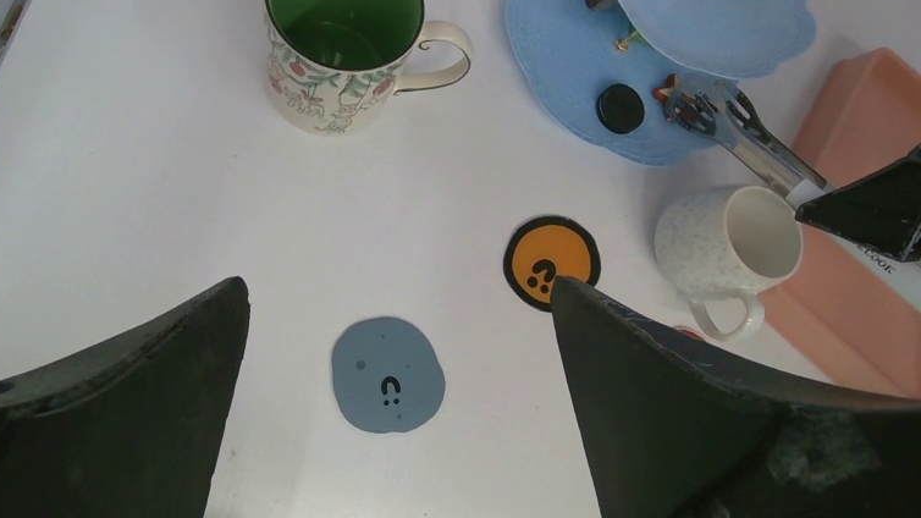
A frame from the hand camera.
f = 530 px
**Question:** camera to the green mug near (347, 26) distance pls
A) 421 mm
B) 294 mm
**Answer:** A

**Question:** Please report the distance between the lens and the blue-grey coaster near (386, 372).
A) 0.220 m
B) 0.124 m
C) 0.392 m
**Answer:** C

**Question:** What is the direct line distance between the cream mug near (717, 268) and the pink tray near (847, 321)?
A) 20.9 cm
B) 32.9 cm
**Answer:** A

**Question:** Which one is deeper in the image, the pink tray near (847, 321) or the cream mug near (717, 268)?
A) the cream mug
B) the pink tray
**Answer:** B

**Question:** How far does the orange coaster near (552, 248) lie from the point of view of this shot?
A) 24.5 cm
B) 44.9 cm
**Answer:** B

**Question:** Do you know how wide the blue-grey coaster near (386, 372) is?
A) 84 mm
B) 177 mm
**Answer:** A

